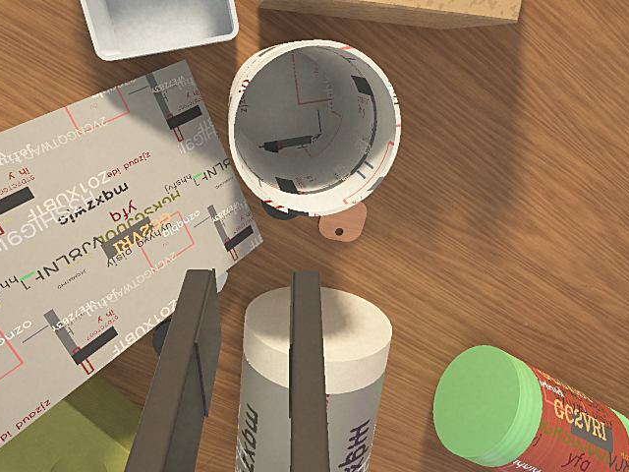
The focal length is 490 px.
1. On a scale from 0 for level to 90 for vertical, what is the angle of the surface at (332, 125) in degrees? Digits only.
88
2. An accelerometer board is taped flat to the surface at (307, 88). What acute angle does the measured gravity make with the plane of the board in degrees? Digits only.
90
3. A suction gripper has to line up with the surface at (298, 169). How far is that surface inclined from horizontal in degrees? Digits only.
89
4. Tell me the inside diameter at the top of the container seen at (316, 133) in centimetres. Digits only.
5
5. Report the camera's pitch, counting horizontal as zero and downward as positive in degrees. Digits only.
67
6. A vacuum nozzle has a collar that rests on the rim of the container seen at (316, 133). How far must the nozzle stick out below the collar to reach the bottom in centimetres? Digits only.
8
